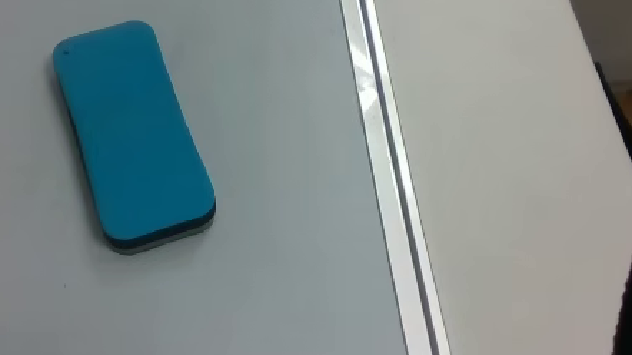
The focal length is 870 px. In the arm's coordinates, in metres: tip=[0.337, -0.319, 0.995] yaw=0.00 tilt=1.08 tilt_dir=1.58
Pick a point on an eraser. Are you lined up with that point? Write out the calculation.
Eraser: pixel (133, 135)
Going straight down, the gripper lands: below the picture
Gap right in the picture ≈ -0.048 m
Gap up in the picture ≈ 0.210 m
Picture right, in the arm's axes = (cos(yaw), sin(yaw)) = (cos(0.00), sin(0.00)) = (1.000, 0.000)
Picture up, in the arm's axes = (-sin(yaw), cos(yaw)) = (0.000, 1.000)
Move = gap right × picture right + gap up × picture up = -0.048 × (1.000, 0.000) + 0.210 × (0.000, 1.000) = (-0.048, 0.210) m
Goal = tip + move = (0.337, -0.319) + (-0.048, 0.210) = (0.289, -0.109) m
Distance to move = √((-0.048)² + 0.210²) = 0.215 m
Lined up (within 0.02 m)? 0.215 ≥ 0.02, so no
